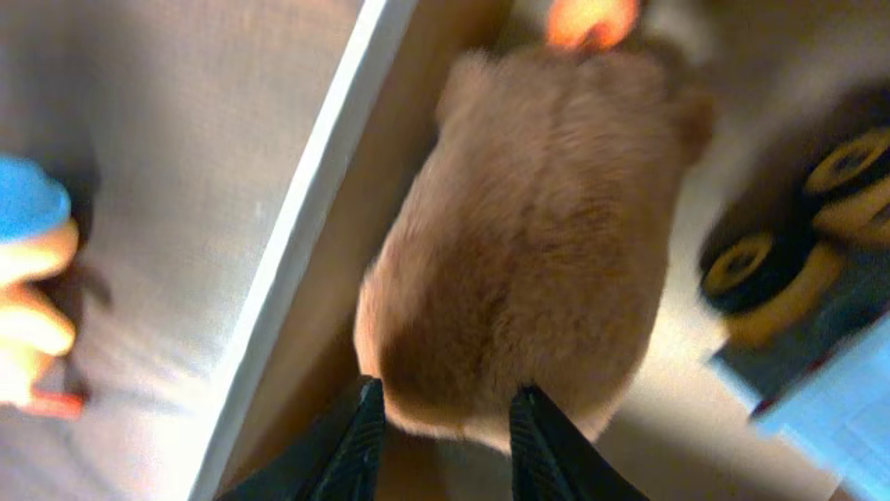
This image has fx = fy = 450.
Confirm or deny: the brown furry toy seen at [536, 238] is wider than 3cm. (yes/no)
Yes.

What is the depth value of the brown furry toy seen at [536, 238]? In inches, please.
4.1in.

